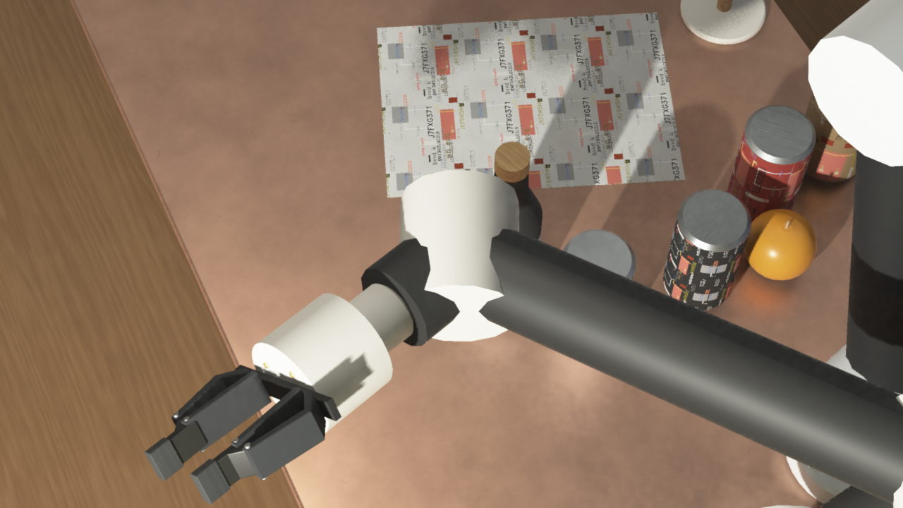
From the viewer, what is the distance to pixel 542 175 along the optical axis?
1.639 meters

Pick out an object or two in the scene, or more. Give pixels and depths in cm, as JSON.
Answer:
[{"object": "can", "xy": [772, 159], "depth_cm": 150.7}]

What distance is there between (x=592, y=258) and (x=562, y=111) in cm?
27.1

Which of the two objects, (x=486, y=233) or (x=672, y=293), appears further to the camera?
(x=672, y=293)

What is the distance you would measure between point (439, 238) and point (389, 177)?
432 mm

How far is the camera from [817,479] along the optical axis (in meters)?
1.445

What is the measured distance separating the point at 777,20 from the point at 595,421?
0.507 meters

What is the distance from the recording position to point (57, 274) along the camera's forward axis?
7.893 feet

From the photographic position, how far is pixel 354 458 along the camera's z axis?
1.489m

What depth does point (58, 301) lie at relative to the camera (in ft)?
7.821

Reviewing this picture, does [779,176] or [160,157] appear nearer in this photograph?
[779,176]

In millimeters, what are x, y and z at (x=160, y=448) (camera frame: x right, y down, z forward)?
(-203, 136, 1147)

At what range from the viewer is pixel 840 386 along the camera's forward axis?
1119 mm

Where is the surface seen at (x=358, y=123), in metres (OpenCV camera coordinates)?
(-0.094, -0.132, 1.669)

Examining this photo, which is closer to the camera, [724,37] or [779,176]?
[779,176]

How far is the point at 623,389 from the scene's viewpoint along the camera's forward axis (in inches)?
60.00

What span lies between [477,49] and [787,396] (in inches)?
27.59

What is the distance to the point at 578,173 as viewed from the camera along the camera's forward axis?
5.382ft
